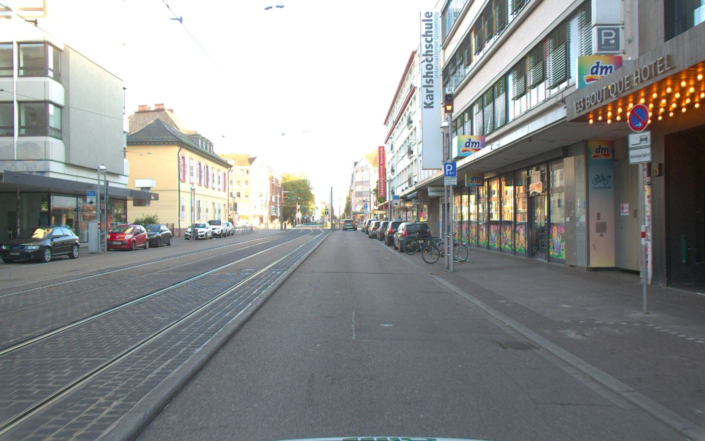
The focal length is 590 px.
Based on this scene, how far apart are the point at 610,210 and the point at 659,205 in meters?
3.78

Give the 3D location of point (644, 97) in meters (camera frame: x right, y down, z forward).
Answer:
(4.91, -1.95, 10.16)

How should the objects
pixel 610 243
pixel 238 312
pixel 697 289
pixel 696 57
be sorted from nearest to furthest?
1. pixel 696 57
2. pixel 238 312
3. pixel 697 289
4. pixel 610 243

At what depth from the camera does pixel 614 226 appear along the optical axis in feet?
53.6

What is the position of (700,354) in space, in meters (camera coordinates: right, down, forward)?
(3.87, 1.48, 6.70)

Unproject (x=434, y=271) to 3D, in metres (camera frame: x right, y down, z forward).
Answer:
(2.41, 1.62, 18.67)

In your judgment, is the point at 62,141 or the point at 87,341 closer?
the point at 87,341

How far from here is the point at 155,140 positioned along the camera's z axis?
58099mm

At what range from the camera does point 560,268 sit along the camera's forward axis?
17.3 m

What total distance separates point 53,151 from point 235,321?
30.0m

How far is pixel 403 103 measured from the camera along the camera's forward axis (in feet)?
217

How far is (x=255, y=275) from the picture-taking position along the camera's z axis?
16.6m

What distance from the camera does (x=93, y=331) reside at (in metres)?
8.26

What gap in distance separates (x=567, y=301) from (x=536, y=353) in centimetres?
427

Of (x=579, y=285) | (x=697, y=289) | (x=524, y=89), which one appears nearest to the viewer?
(x=697, y=289)

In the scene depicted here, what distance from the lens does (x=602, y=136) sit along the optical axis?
16.1 metres

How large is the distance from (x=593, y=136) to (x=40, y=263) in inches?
854

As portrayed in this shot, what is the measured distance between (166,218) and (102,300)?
161 feet

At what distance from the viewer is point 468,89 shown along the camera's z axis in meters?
32.0

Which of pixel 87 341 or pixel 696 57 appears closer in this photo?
pixel 87 341

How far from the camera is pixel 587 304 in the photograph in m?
10.7

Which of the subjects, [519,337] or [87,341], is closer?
[87,341]

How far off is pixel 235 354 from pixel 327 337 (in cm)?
156
